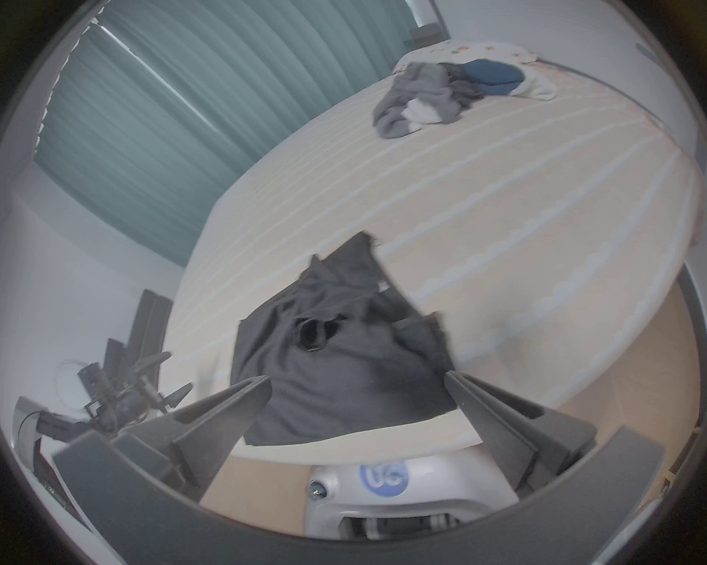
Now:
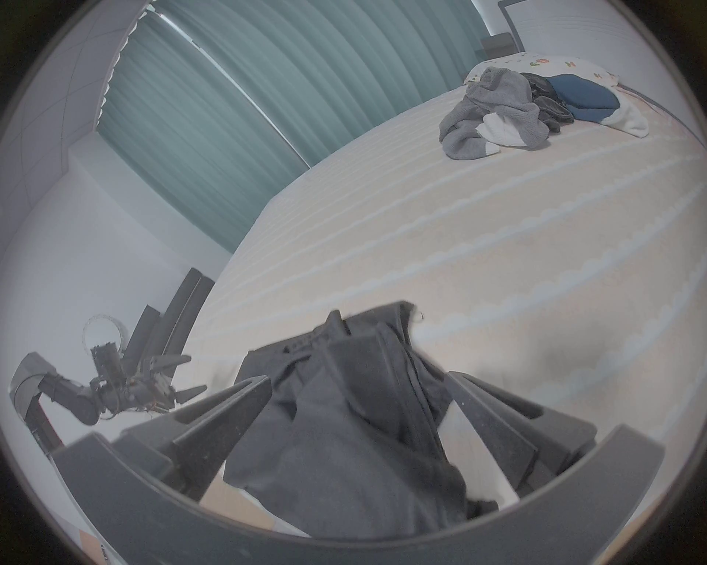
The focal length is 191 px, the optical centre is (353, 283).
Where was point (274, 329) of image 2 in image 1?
[260, 294]
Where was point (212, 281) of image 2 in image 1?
[169, 296]
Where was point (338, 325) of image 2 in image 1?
[320, 261]
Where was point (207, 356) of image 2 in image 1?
[191, 356]
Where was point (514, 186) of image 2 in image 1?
[432, 150]
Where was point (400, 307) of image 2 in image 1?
[365, 236]
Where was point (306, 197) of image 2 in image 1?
[258, 190]
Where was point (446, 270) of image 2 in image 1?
[390, 210]
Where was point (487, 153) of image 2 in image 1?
[411, 131]
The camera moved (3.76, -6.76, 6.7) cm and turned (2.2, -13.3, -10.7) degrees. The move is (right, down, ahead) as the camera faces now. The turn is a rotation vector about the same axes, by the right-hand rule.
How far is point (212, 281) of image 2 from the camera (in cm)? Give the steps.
Match in image 1: (169, 296)
Lens distortion: too large to triangulate
Depth by eye ~ 200.3 cm
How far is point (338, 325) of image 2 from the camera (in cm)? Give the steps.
Match in image 1: (320, 261)
Lens distortion: small
Without the rotation = (320, 261) rotated by (-2.2, 13.3, 10.7) degrees = (368, 267)
Parallax in y = 267 - 325 = -58 px
Pixels from centre = 267 - 283 = -16 px
Depth = (focal length * move down - pixels from centre * move ahead) / parallax = (191 * (-6.76) - (-16) * 6.7) / (-58) = (-1291.16 - (-107.2)) / (-58) = -1183.96 / (-58) = 20.4 cm
